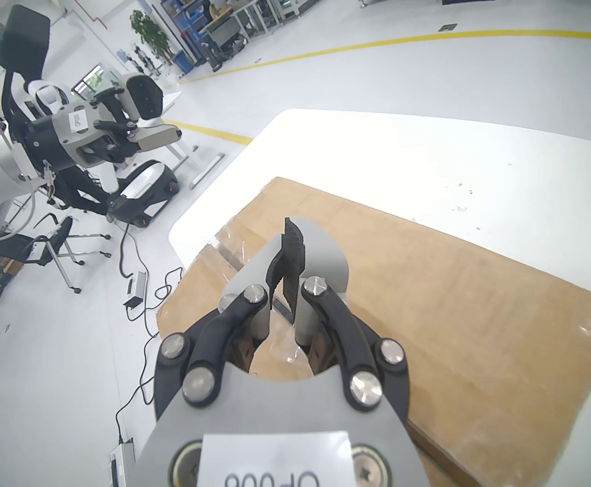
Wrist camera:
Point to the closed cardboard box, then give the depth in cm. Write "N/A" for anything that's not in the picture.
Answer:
x=438, y=286, 14 centimetres
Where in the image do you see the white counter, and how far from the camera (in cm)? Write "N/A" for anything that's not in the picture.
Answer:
x=392, y=143, 44 centimetres
